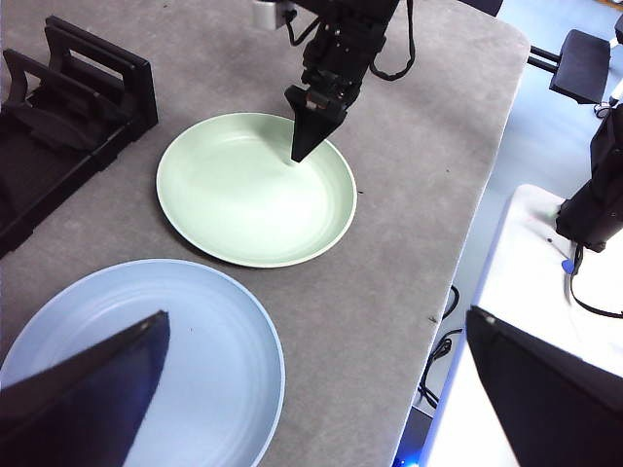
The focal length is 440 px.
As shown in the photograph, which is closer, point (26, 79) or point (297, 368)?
point (297, 368)

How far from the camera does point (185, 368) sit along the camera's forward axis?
9.3cm

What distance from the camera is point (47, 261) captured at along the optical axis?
0.387 metres

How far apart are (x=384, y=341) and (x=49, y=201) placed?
33.1 centimetres

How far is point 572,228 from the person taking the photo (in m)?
0.504

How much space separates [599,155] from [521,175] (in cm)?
136.3

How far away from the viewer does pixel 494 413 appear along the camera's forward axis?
0.077 metres

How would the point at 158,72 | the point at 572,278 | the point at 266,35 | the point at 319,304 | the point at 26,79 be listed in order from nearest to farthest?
the point at 319,304, the point at 26,79, the point at 572,278, the point at 158,72, the point at 266,35

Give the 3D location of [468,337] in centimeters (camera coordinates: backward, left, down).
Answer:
(-11.5, -3.9, 2.7)

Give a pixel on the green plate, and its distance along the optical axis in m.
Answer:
(244, 195), 0.463 m

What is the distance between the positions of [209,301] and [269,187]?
0.149 m

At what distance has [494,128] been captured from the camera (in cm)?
60.3

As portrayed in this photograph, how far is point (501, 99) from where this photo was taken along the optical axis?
2.115 feet

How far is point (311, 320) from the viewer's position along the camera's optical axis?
40.0 centimetres

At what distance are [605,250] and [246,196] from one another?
41.8cm

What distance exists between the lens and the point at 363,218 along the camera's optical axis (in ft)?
1.565

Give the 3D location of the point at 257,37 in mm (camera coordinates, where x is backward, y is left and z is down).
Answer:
(-621, 86, -276)

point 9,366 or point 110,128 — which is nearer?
point 9,366

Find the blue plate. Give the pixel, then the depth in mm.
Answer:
(196, 361), 96 mm
